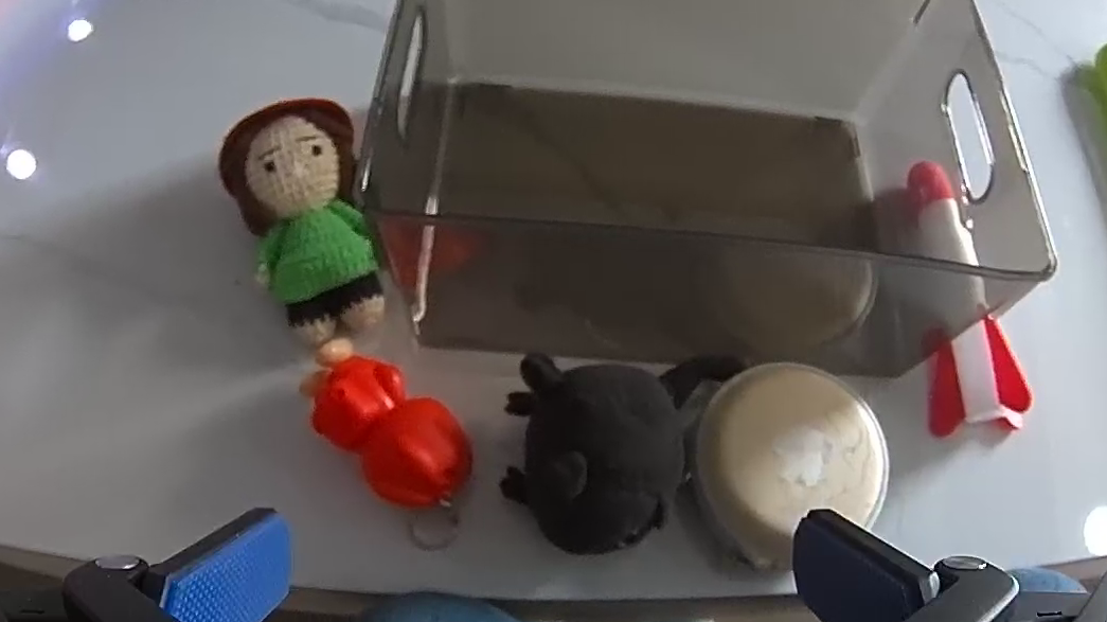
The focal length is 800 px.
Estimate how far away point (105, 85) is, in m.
0.48
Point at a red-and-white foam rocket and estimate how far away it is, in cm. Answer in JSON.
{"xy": [980, 385], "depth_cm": 39.1}
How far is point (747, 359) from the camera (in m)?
0.40
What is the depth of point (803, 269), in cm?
31.7
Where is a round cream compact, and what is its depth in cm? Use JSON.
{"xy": [786, 443], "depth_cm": 35.7}
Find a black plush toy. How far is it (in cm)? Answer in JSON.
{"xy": [597, 481], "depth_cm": 32.7}
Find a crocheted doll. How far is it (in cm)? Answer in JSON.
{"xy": [285, 160], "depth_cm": 38.3}
